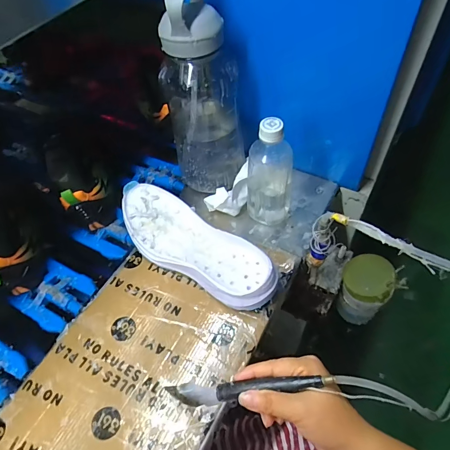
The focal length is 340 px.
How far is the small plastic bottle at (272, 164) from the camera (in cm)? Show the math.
Edge pixels: (272, 117), (268, 225)
Real span across the view ≈ 15.8 cm
Span in the image = √((272 − 268)² + (225 − 117)²) = 108 px
Distance = focal length × real span / span in the image = 340 × 15.8 / 108 = 49.7 cm
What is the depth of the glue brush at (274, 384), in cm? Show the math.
Edge pixels: (169, 393), (331, 383)
Real span across the view ≈ 15.3 cm
Span in the image = √((331 − 169)² + (393 − 383)²) = 162 px
Distance = focal length × real span / span in the image = 340 × 15.3 / 162 = 32.1 cm
